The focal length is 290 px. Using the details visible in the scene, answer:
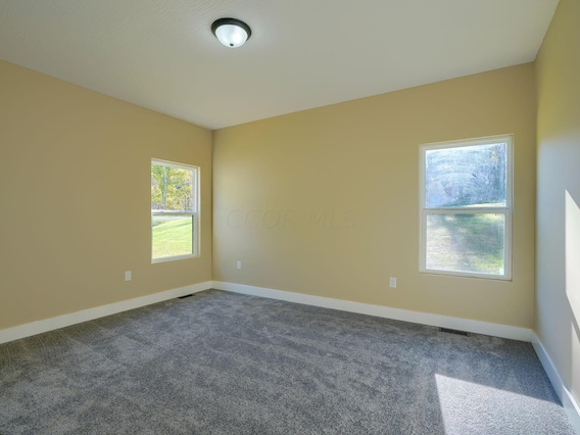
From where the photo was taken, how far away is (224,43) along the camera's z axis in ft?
7.69

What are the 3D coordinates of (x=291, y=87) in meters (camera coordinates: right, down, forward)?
(0.02, -1.49, 3.31)

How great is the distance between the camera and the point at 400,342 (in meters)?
2.75

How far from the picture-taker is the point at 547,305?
2262mm

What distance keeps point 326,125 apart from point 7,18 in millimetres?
3112

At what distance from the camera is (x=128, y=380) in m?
2.10

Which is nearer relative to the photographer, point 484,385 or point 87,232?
point 484,385

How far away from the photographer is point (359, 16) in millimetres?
2135

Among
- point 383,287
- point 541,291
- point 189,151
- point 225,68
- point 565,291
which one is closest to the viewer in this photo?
point 565,291

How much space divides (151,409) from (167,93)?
323cm

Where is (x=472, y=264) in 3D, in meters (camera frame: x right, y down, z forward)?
(1.92, 0.50, 3.03)

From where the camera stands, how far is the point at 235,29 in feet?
7.24

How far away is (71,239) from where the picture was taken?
3252 millimetres

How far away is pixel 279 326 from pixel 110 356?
1581 mm

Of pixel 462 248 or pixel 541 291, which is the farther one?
pixel 462 248

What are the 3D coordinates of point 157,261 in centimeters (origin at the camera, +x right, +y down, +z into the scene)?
(-189, 63, 414)

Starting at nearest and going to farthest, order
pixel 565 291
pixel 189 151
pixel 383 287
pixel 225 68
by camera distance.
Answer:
pixel 565 291 → pixel 225 68 → pixel 383 287 → pixel 189 151

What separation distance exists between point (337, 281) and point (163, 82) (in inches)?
123

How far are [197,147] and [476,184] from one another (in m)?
3.92

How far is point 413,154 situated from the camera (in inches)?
129

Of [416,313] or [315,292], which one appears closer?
[416,313]

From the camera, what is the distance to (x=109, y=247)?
11.8 feet

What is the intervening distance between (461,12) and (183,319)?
388 centimetres
